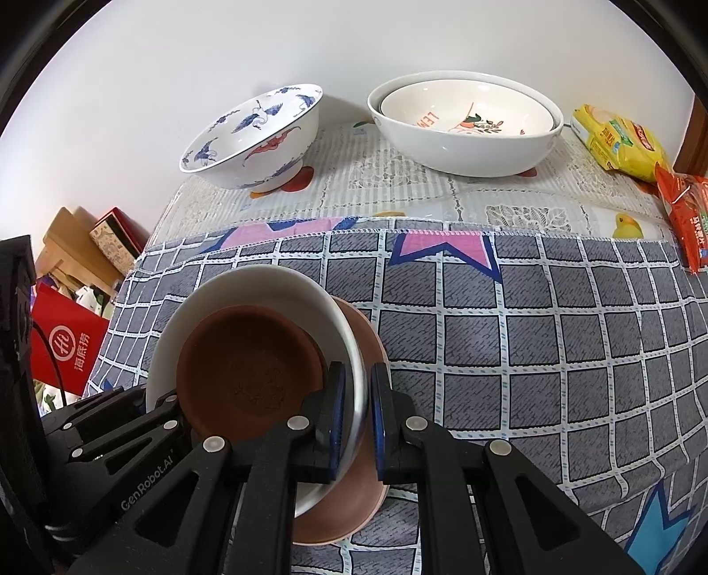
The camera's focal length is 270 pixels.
Operator: Is pixel (468, 254) less than 10 centimetres from the camera?
a) No b) Yes
Robot: a) No
Operator: Order pixel (249, 138) and pixel (560, 375) by distance to the camera: which is closest?
a) pixel (249, 138) b) pixel (560, 375)
Robot: b) pixel (560, 375)
Operator: Can you tell how far pixel (383, 458) is from the camera?
a) 6.8 centimetres b) 12.8 centimetres
Robot: a) 6.8 centimetres
Operator: Which is closer: pixel (554, 227), pixel (257, 389)?
a) pixel (257, 389) b) pixel (554, 227)
Robot: a) pixel (257, 389)
Operator: What is the depth value of pixel (209, 325)?
a) 11.6 centimetres b) 6.8 centimetres
Robot: a) 11.6 centimetres
Operator: What is the direct line distance between pixel (257, 389) and pixel (554, 227)?
a) 16.9 centimetres b) 24.2 centimetres
Robot: b) 24.2 centimetres
